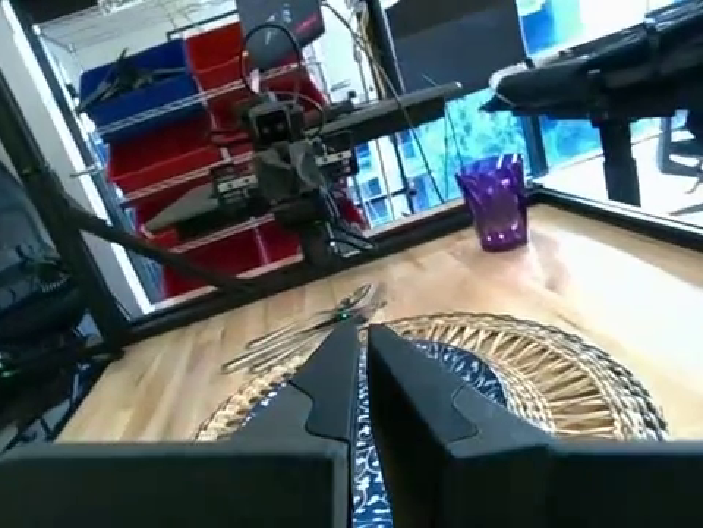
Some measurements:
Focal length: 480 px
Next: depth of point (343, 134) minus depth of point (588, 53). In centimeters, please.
-49.7
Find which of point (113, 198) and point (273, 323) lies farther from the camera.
point (113, 198)
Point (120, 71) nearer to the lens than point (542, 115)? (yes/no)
No.
